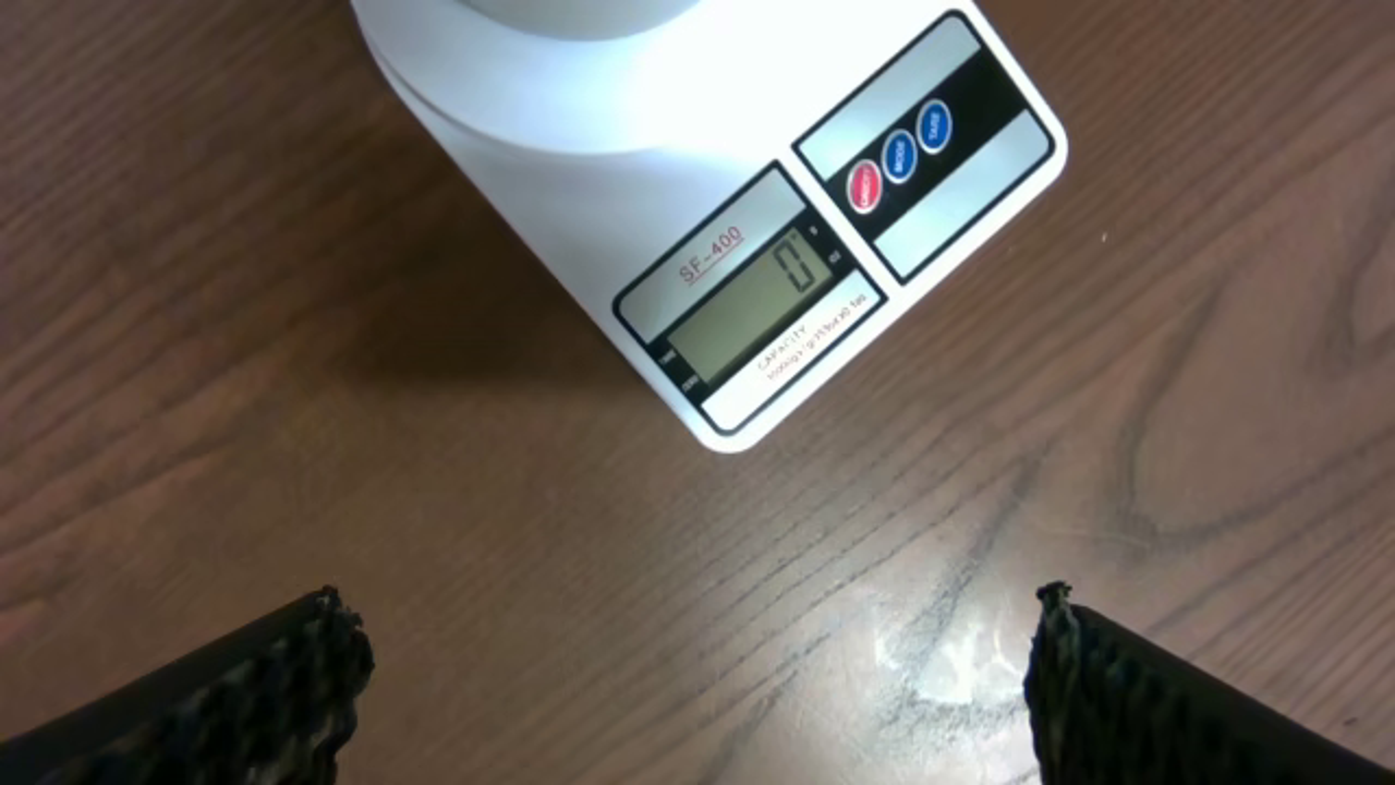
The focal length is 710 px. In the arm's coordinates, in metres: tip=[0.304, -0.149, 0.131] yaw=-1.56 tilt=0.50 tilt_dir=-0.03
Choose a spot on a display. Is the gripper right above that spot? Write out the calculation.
Display: pixel (777, 284)
Going straight down, the gripper lands at: (690, 512)
Offset right in the picture ≈ 0.026 m
Offset up in the picture ≈ 0.073 m
Picture right, in the arm's axes = (cos(yaw), sin(yaw)) = (cos(-1.56), sin(-1.56)) = (0.011, -1.000)
Picture up, in the arm's axes = (-sin(yaw), cos(yaw)) = (1.000, 0.011)
Move = offset right × picture right + offset up × picture up = 0.026 × (0.011, -1.000) + 0.073 × (1.000, 0.011) = (0.073, -0.025) m
New position = tip + move = (0.304, -0.149) + (0.073, -0.025) = (0.377, -0.174) m
Distance to move = √(0.073² + (-0.025)²) = 0.077 m
Lined up (within 0.02 m)? 0.077 ≥ 0.02, so no
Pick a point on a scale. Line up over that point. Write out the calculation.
Scale: pixel (753, 160)
Going straight down, the gripper lands at: (690, 512)
Offset right in the picture ≈ 0.018 m
Offset up in the picture ≈ 0.109 m
Picture right, in the arm's axes = (cos(yaw), sin(yaw)) = (cos(-1.56), sin(-1.56)) = (0.011, -1.000)
Picture up, in the arm's axes = (-sin(yaw), cos(yaw)) = (1.000, 0.011)
Move = offset right × picture right + offset up × picture up = 0.018 × (0.011, -1.000) + 0.109 × (1.000, 0.011) = (0.109, -0.017) m
New position = tip + move = (0.304, -0.149) + (0.109, -0.017) = (0.413, -0.166) m
Distance to move = √(0.109² + (-0.017)²) = 0.110 m
Lined up to begin with (within 0.02 m)? 0.110 ≥ 0.02, so no
